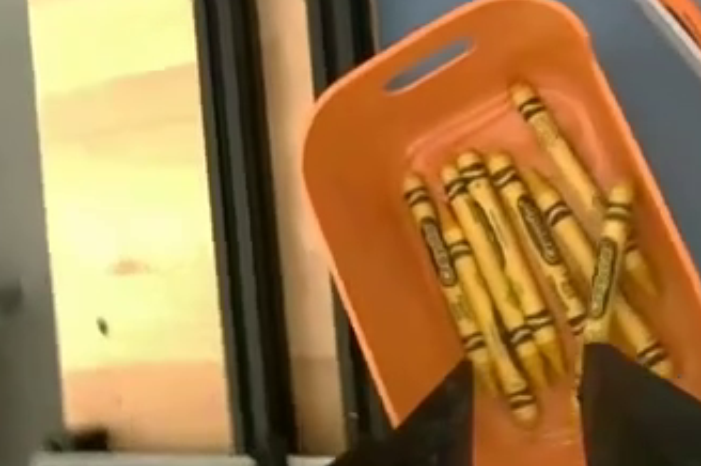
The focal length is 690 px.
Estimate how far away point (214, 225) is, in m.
0.297
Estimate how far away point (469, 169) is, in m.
0.265
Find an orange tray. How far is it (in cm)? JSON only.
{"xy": [392, 125], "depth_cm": 25.7}
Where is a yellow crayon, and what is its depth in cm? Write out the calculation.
Position in the image: (469, 210)
Edges: (449, 167), (542, 388)
Size in the image = √((542 - 449)² + (388 - 167)²) = 240 px
True size ≈ 9.1 cm
Distance = focal length × true size / size in the image = 690 × 9.1 / 240 = 26.2 cm
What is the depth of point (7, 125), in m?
1.525
